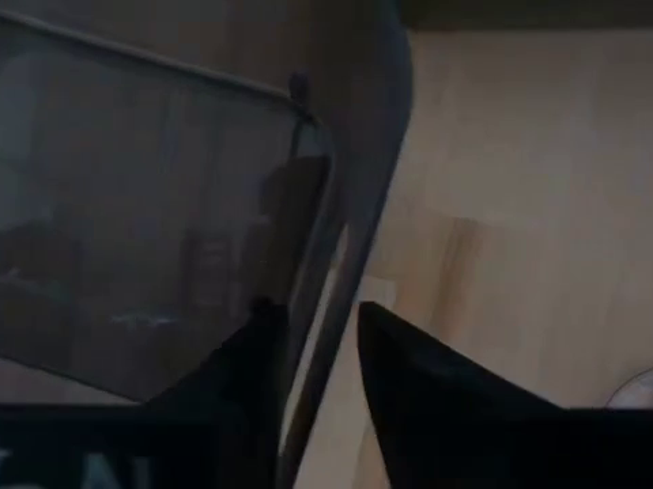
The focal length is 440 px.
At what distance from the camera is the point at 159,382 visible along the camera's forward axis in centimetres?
15.5

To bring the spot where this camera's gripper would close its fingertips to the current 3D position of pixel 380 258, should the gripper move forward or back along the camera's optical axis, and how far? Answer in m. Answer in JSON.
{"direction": "forward", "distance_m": 0.042}

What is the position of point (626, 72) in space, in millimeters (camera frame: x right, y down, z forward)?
(95, -55, 147)

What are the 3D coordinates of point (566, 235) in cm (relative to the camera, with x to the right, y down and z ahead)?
(7.9, -0.3, 15.2)

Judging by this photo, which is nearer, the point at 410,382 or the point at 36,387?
the point at 410,382

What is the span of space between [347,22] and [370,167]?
0.047 meters

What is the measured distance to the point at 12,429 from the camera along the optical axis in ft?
0.104

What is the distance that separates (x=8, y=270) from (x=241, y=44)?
0.116 m

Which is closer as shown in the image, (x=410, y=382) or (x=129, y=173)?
(x=410, y=382)

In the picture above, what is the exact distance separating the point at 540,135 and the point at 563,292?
53mm

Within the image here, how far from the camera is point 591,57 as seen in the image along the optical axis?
0.147 meters

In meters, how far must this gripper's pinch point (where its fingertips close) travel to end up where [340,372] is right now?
0.052

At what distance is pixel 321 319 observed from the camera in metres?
0.151

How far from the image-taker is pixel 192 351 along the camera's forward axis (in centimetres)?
15.4

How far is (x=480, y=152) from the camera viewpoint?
14.9cm

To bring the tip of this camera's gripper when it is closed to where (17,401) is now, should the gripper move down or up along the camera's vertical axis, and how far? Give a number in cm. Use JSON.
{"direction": "down", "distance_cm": 3.9}

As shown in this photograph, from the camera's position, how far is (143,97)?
14.5 cm

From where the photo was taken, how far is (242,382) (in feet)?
0.212

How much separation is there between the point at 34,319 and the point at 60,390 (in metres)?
0.028

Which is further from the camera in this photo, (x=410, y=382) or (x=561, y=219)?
(x=561, y=219)

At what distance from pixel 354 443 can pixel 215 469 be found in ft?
0.442

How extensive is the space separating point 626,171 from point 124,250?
0.170 m

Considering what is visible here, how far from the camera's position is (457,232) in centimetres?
15.2

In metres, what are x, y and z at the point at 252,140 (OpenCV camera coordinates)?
(-0.025, -0.034, 0.144)

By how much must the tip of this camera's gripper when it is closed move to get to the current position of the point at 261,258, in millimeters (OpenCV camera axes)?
(-23, -15, 39)
